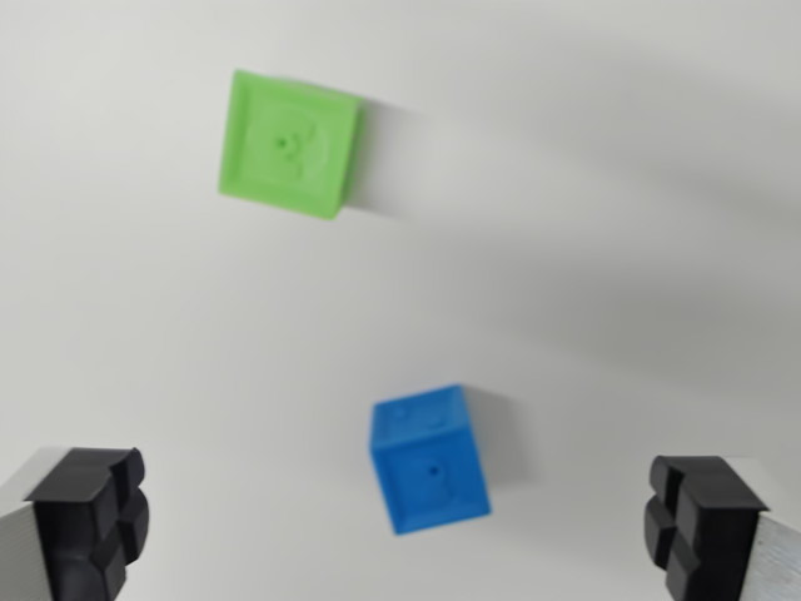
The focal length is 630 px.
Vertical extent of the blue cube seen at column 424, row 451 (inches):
2.2
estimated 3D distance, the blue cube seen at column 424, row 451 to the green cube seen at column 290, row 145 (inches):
6.4
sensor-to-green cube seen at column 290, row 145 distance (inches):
11.3
